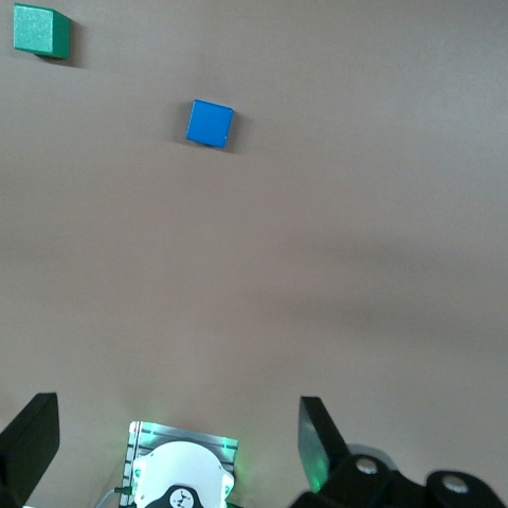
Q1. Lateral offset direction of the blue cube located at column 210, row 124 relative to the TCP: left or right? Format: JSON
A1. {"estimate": "right"}

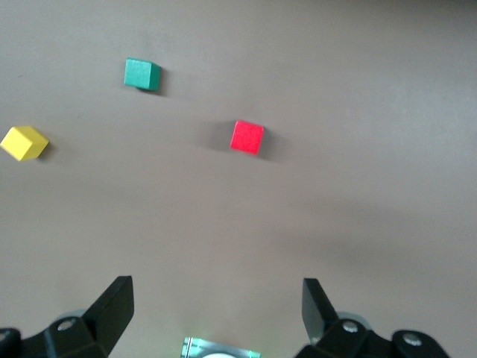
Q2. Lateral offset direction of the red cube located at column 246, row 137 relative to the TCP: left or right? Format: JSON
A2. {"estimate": "right"}

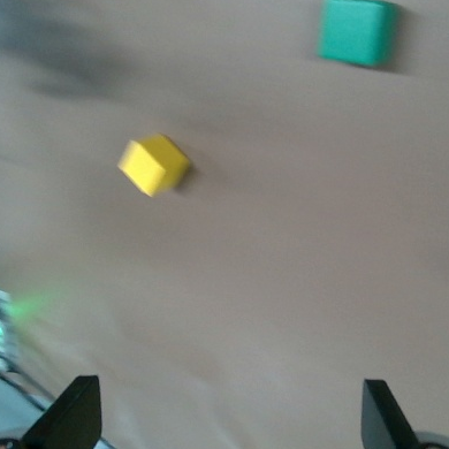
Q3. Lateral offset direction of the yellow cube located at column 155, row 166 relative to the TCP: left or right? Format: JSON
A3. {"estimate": "left"}

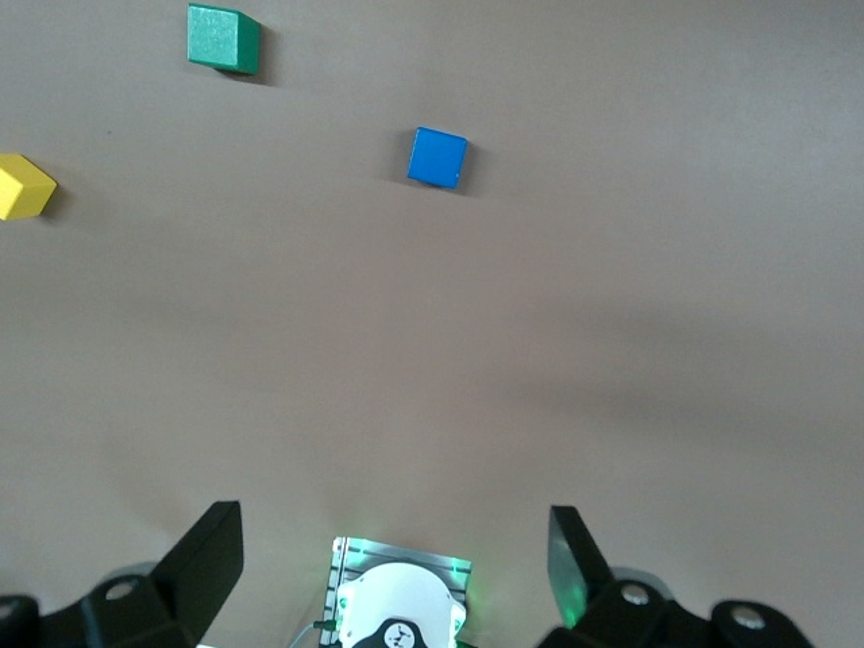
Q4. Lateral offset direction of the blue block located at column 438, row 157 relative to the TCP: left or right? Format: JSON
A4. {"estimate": "right"}

